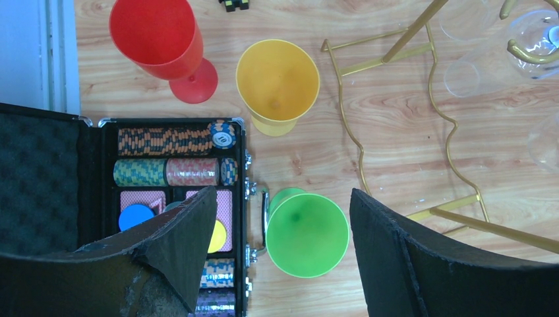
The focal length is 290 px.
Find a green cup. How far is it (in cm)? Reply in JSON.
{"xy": [307, 228], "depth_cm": 35.6}
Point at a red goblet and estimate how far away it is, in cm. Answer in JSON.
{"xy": [154, 30], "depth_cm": 32.3}
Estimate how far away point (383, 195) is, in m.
0.453
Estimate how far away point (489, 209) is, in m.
0.462
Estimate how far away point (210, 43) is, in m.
0.444
